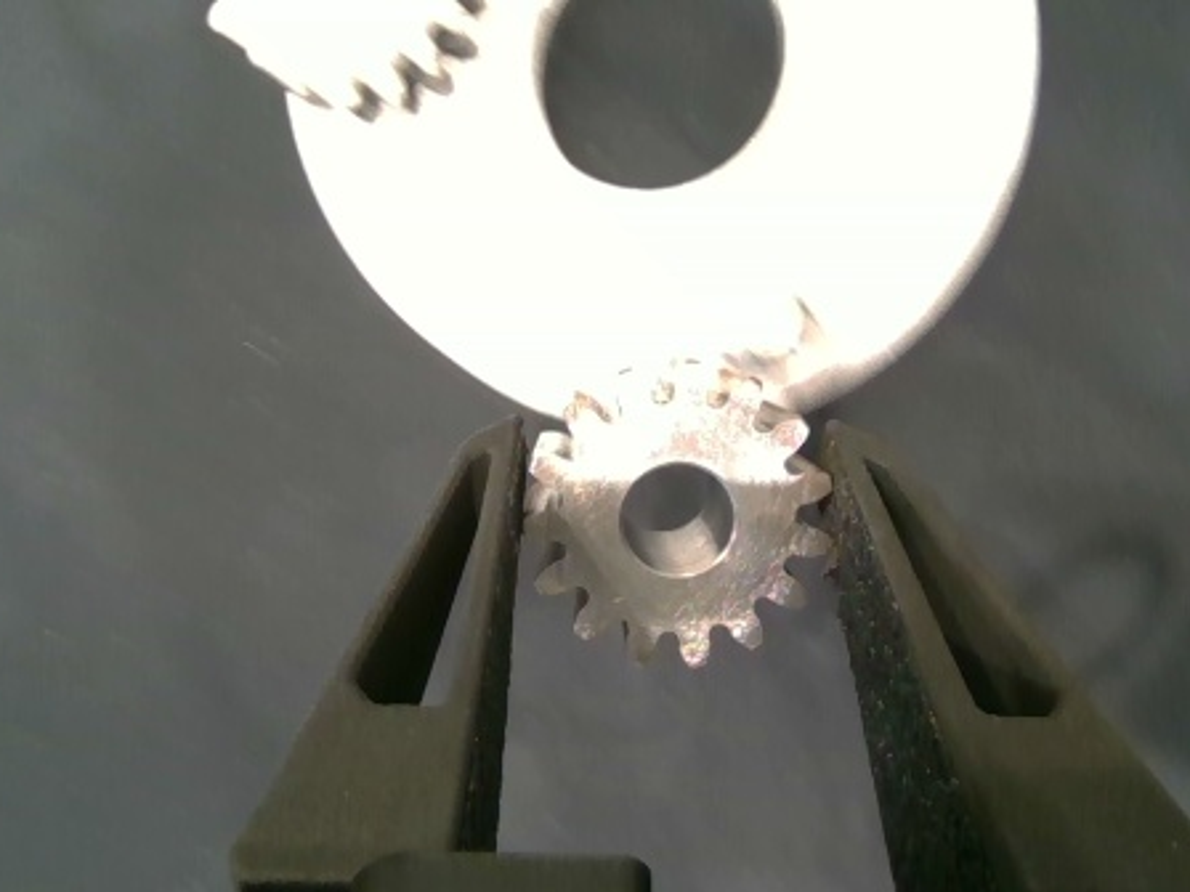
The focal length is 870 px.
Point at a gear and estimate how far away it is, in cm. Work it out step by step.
Pixel: (660, 548)
Edges: (672, 635), (684, 361)
Size in pixels = sqrt((684 - 672)^2 + (635 - 361)^2) = 274 px
Actual size: about 3.6 cm
Distance from the camera = focal length * actual size / size in pixels = 870 * 3.6 / 274 = 11.4 cm
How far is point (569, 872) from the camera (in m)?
0.06
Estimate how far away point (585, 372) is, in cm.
17.1
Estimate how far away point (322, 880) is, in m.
0.06
